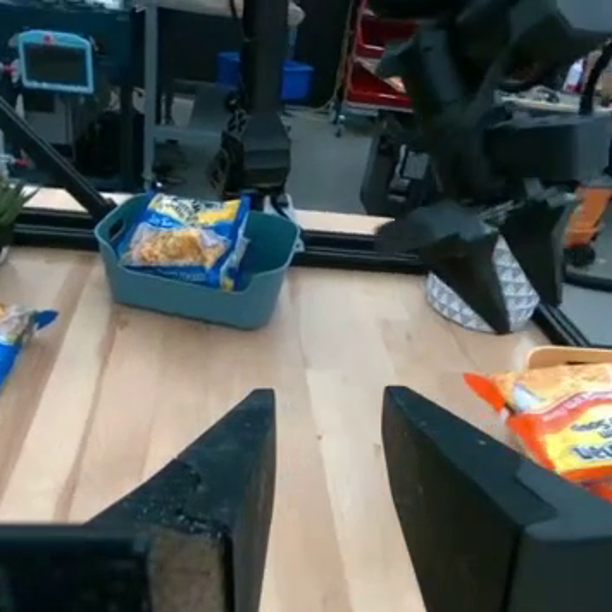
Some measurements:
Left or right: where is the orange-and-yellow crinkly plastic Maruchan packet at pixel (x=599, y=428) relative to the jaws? right
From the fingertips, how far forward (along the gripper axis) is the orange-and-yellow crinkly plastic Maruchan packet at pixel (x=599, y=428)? 23.2 centimeters
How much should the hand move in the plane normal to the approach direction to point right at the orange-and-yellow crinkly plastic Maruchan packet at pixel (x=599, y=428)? 21.2 centimeters to the right and 15.1 centimeters down
